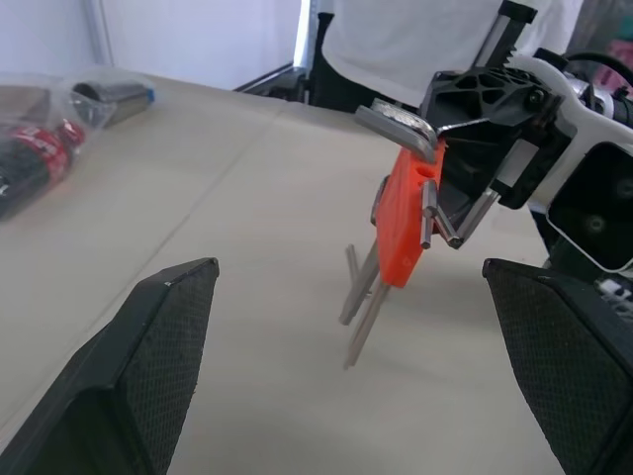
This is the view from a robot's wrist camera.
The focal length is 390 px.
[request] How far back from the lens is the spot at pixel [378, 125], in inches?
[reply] 4.5 in
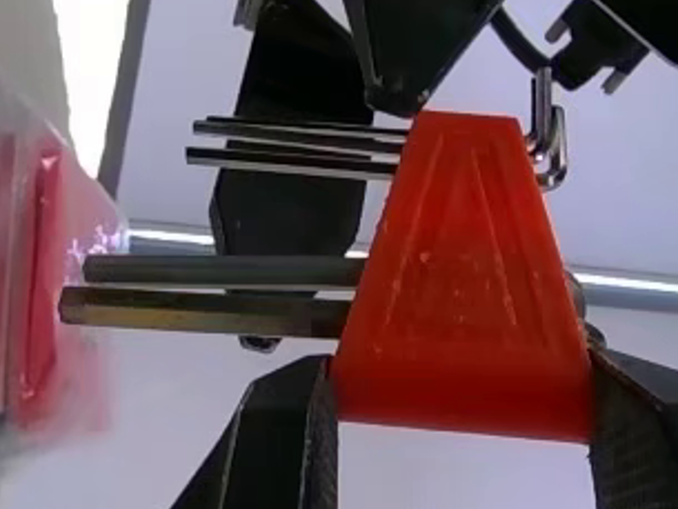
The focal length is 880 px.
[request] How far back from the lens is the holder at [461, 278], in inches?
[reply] 4.2 in
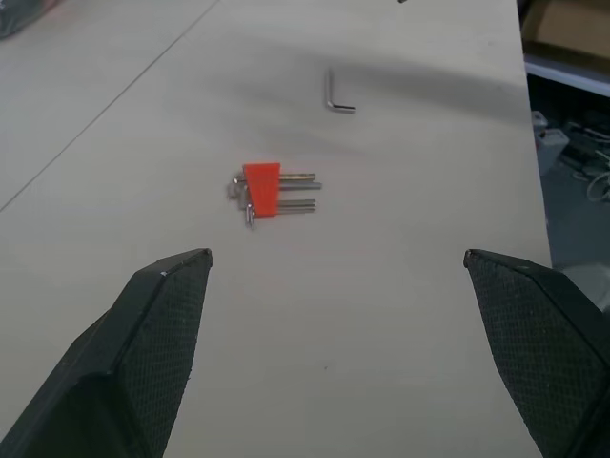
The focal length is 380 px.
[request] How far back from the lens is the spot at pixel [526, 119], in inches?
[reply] 15.2 in
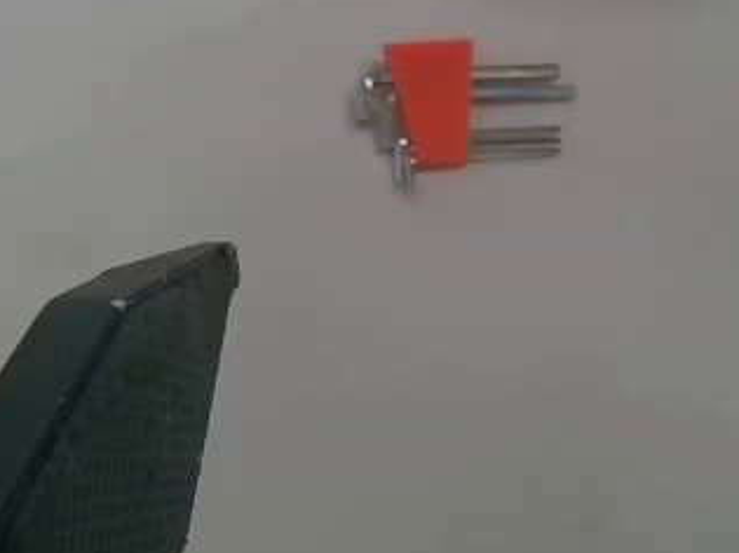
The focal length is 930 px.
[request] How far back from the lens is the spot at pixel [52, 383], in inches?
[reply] 2.8 in
